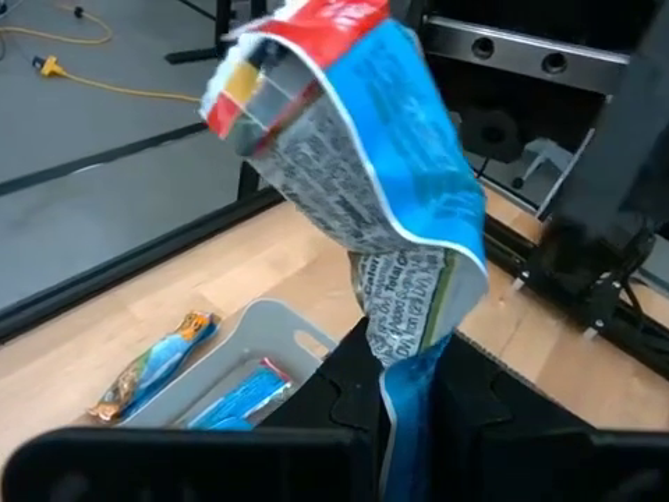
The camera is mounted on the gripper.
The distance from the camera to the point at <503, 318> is 0.604 m.
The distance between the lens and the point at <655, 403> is 0.569 m.
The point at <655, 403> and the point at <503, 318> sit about 0.214 m from each other.
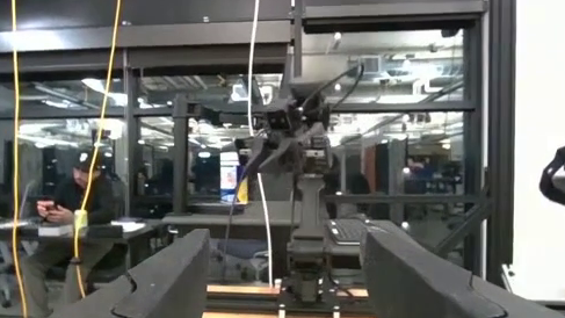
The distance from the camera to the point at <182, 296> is 0.075 m.
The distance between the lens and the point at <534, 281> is 0.793 m.
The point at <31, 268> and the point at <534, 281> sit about 2.259 m from each other.
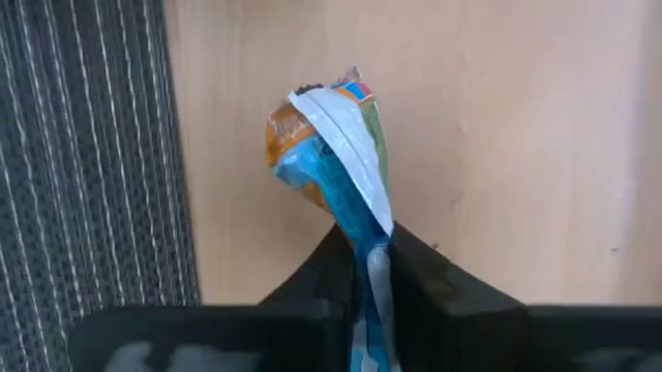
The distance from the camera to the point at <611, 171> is 0.128 m.
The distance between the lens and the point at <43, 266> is 0.112 m.
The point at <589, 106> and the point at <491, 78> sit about 0.040 m from each other.
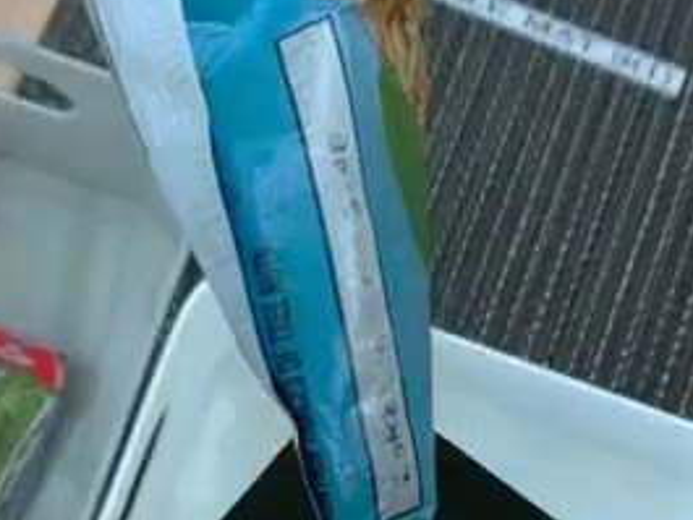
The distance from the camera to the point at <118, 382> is 0.225 m.
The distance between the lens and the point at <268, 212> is 0.069 m.
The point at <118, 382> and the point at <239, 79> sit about 0.173 m from each other.
